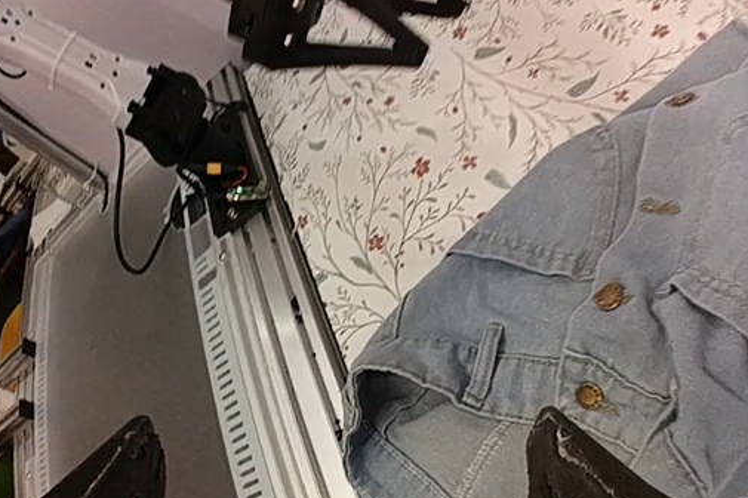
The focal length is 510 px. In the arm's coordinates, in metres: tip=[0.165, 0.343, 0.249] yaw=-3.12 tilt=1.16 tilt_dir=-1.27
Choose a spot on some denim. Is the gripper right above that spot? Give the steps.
Denim: pixel (676, 202)
Where the gripper would land: (559, 465)
Offset right in the image ~ 0.112 m
Offset up in the image ~ 0.128 m
Image right, in the arm's axes = (cos(yaw), sin(yaw)) = (cos(-3.12), sin(-3.12)) = (-1.000, -0.022)
Image up, in the arm's axes = (-sin(yaw), cos(yaw)) = (0.022, -1.000)
Move = offset right * image right + offset up * image up = 0.112 * (-1.000, -0.022) + 0.128 * (0.022, -1.000) = (-0.109, -0.130) m
Goal = tip + move = (0.165, 0.343) + (-0.109, -0.130) = (0.056, 0.213) m
Length of the move = sqrt((-0.109)**2 + (-0.130)**2) = 0.170 m
Lined up (within 0.02 m)? 0.170 >= 0.02, so no
